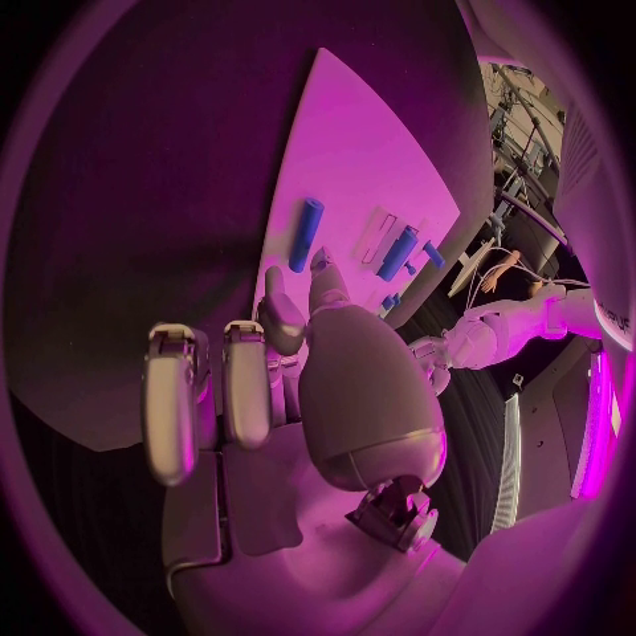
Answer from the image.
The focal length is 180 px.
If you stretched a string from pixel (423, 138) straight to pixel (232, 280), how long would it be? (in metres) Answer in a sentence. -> It's about 0.212 meters.
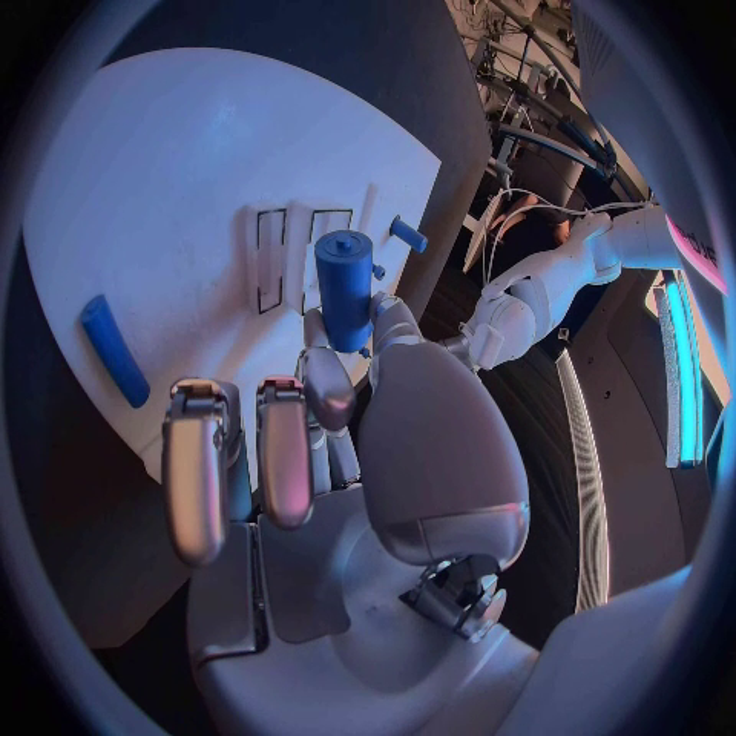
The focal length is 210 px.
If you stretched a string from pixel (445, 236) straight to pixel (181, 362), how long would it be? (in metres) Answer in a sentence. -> It's about 0.561 meters.
